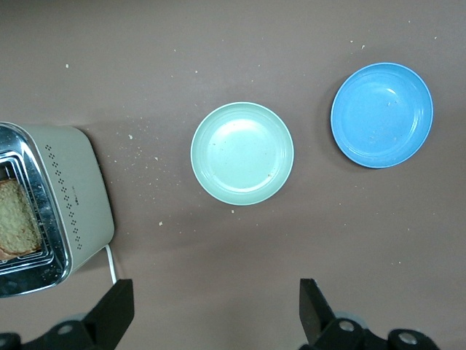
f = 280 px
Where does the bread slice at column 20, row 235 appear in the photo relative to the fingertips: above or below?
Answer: In the photo, the bread slice at column 20, row 235 is above the fingertips.
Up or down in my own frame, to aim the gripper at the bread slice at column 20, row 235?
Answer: It's down.
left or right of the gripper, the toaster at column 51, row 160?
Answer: Should be left.
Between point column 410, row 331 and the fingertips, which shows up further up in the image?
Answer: In the image, the fingertips appear further up.
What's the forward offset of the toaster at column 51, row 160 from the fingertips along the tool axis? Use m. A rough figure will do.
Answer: Approximately 0.26 m.
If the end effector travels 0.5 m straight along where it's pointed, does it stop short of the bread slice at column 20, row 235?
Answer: no
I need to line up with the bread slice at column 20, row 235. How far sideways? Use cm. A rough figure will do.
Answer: 29 cm left.
